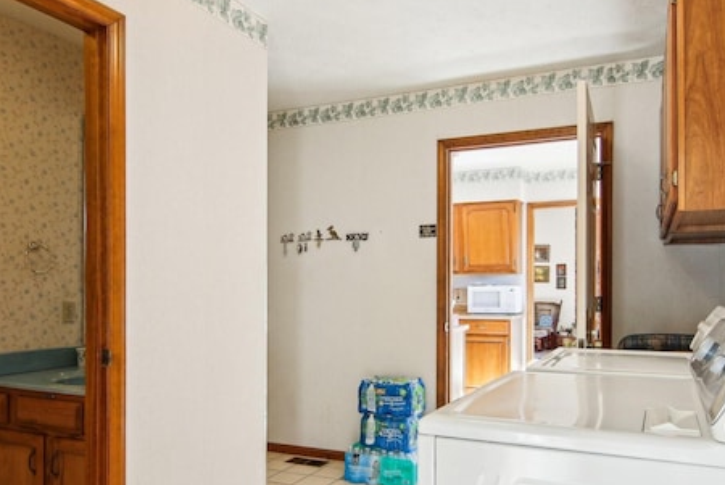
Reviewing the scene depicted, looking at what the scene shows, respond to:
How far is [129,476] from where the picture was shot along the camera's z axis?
77.3 inches

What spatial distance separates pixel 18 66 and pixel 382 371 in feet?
8.60

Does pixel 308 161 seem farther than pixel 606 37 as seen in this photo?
Yes

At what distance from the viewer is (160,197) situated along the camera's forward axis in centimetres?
216

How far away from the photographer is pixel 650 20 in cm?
261

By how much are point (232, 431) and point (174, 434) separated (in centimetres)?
35

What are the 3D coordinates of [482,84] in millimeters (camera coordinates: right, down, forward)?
(753, -979, 3482)

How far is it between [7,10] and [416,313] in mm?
2675

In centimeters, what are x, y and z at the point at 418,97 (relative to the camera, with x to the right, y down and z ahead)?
(37, -95, 369)

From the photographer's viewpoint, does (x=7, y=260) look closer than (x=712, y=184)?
No

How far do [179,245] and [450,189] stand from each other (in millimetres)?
1948

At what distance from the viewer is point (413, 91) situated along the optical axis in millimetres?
3673

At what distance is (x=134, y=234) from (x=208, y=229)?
1.26 ft

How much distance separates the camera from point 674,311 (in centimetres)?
290

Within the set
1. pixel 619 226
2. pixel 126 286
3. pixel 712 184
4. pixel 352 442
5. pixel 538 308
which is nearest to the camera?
pixel 712 184

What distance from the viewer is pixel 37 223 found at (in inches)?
116

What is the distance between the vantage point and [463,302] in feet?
22.4

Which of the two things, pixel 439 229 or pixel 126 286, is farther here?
pixel 439 229

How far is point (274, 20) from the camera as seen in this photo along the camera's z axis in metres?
2.77

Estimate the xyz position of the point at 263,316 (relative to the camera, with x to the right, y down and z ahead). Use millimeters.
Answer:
(-477, 363, 2703)

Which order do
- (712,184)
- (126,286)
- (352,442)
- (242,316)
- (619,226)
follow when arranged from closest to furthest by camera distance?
(712,184) → (126,286) → (242,316) → (619,226) → (352,442)

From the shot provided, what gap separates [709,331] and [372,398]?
2337mm

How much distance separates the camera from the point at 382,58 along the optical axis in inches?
125
